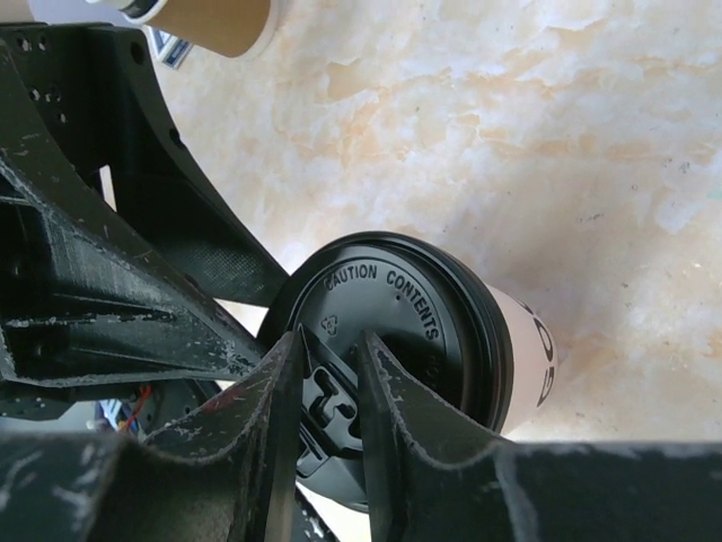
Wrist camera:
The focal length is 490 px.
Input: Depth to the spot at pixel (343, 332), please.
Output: 157 millimetres
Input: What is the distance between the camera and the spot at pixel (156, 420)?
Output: 408 millimetres
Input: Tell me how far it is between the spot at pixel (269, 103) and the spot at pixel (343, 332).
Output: 275 millimetres
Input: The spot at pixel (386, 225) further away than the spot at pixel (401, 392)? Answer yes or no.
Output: yes
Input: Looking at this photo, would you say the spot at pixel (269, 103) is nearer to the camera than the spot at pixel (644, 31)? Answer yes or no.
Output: no
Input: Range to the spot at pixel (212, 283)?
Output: 202 millimetres
